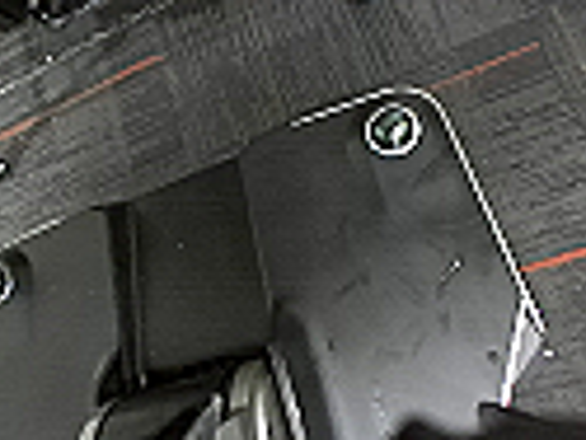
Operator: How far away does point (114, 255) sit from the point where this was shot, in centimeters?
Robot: Approximately 51.5 centimeters.
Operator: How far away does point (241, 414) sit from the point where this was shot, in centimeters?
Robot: Approximately 33.7 centimeters.
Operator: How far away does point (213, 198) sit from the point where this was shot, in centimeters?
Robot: Approximately 53.3 centimeters.
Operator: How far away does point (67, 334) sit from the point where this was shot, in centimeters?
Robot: Approximately 49.6 centimeters.
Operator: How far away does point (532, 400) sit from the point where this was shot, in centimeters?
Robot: Approximately 62.3 centimeters.
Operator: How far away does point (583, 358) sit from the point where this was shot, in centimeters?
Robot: Approximately 61.3 centimeters.
